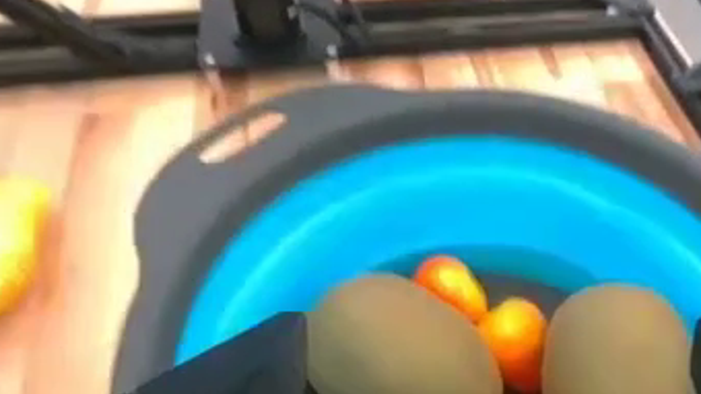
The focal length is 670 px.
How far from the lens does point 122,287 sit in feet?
1.55

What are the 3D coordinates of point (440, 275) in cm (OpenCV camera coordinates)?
(3.4, 2.9, 24.5)

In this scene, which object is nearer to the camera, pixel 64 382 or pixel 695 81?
pixel 64 382

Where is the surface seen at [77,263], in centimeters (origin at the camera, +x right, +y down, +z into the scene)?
(-18.5, 4.6, 49.1)

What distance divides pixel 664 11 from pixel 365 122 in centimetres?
233.7

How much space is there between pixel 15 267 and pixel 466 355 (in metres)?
0.34

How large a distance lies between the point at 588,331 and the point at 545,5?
54.2 centimetres

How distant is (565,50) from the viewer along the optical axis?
2.088 feet

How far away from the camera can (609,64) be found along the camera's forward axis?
2.033 feet

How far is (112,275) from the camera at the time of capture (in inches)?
18.94

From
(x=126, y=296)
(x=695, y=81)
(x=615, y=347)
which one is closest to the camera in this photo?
(x=615, y=347)

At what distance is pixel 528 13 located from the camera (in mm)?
673

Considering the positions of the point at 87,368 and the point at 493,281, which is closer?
the point at 493,281

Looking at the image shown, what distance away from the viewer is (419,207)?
9.67 inches

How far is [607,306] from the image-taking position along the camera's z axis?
0.21m

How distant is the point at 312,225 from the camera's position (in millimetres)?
232

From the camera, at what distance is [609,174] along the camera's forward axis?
23.2cm

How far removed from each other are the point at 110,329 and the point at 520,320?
310 mm

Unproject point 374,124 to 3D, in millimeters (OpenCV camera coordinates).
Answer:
(9, -25, 232)

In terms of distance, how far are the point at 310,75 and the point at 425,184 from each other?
0.39m

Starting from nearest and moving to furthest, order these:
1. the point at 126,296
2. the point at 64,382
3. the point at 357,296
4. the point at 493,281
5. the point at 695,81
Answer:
the point at 357,296 < the point at 493,281 < the point at 64,382 < the point at 126,296 < the point at 695,81

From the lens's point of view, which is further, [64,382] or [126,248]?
[126,248]

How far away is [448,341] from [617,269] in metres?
0.07
